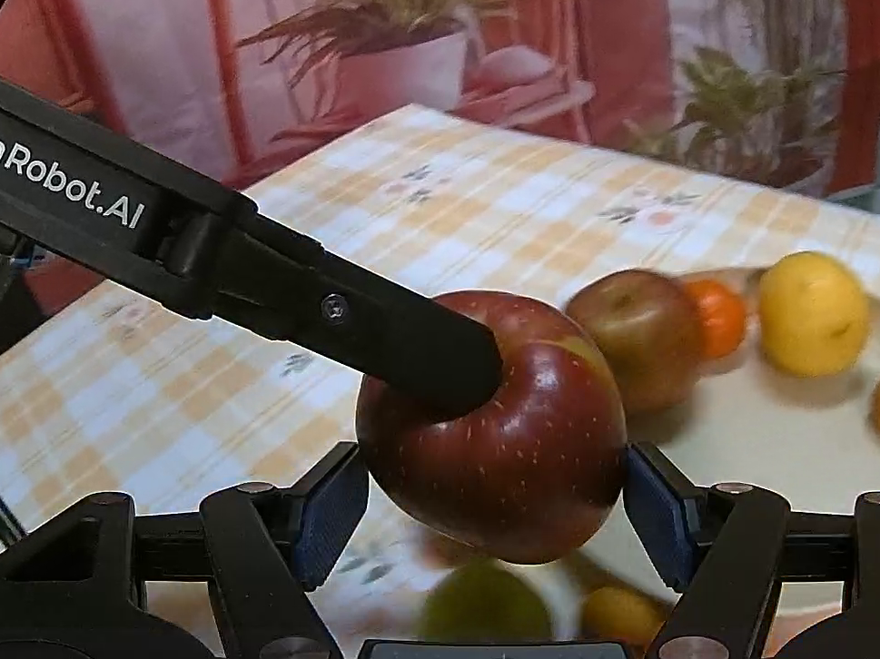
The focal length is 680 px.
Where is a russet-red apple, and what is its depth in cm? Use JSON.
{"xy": [519, 479], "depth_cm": 12.3}
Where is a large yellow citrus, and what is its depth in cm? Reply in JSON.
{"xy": [811, 299], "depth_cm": 26.8}
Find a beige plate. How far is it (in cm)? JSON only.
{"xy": [801, 438], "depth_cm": 26.9}
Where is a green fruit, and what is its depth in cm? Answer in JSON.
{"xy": [483, 602], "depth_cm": 19.6}
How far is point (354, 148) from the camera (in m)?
0.64
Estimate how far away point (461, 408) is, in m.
0.12
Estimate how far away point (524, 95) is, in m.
0.78
